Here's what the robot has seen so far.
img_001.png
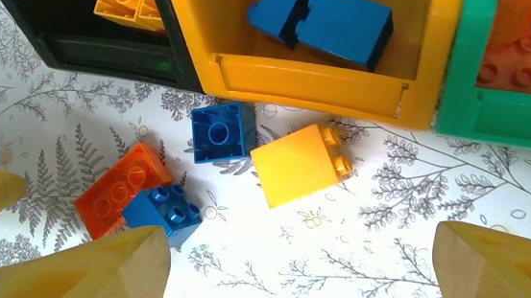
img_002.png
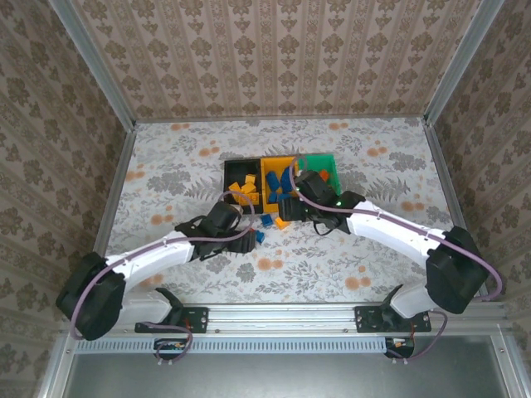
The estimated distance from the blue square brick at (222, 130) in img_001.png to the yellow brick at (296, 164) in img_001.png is 2.2 inches.
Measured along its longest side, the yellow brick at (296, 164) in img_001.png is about 1.7 inches.
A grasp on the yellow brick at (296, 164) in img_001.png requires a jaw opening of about 1.2 inches.
